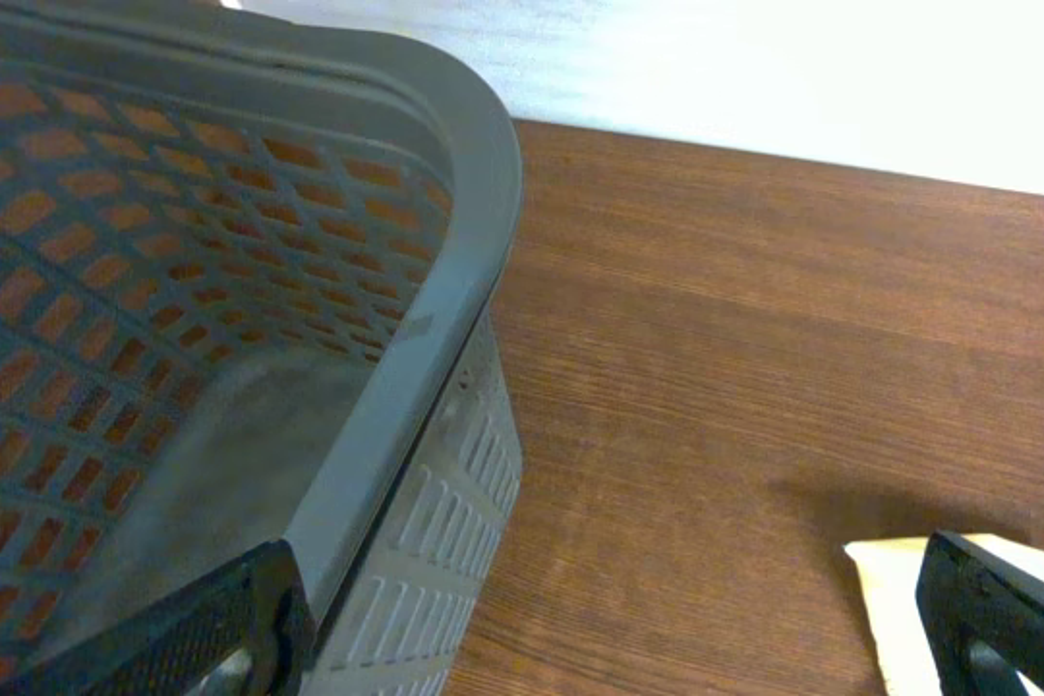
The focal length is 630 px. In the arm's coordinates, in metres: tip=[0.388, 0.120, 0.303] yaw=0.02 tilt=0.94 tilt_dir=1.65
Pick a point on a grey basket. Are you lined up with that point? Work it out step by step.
Grey basket: at (258, 167)
Spot straight below the gripper: (649, 648)
Error right in the image ≈ -0.160 m
Error up in the image ≈ 0.176 m
Image right, in the arm's axes = (cos(yaw), sin(yaw)) = (cos(0.02), sin(0.02)) = (1.000, 0.020)
Image up, in the arm's axes = (-sin(yaw), cos(yaw)) = (-0.020, 1.000)
Move = error right * image right + error up * image up = -0.160 * (1.000, 0.020) + 0.176 * (-0.020, 1.000) = (-0.164, 0.173) m
New position = tip + move = (0.388, 0.120) + (-0.164, 0.173) = (0.224, 0.293) m
Length of the move = sqrt((-0.164)^2 + 0.173^2) = 0.238 m
Lined up (within 0.02 m)? 0.238 >= 0.02, so no
